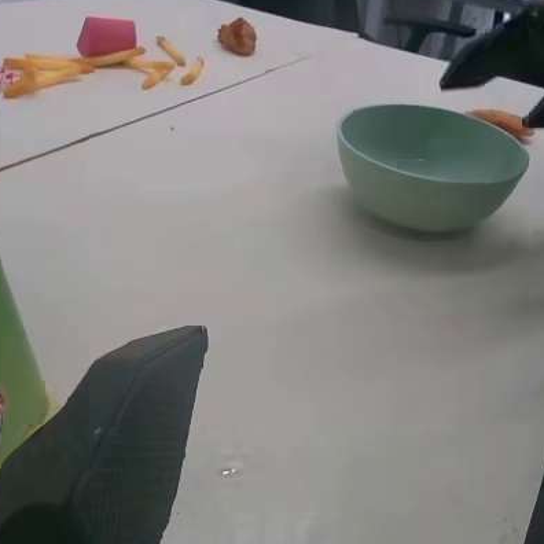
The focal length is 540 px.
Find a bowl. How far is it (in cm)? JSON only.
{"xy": [432, 164], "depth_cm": 41.3}
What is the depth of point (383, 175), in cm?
32.0
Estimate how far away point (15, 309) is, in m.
0.157
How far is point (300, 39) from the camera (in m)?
0.692
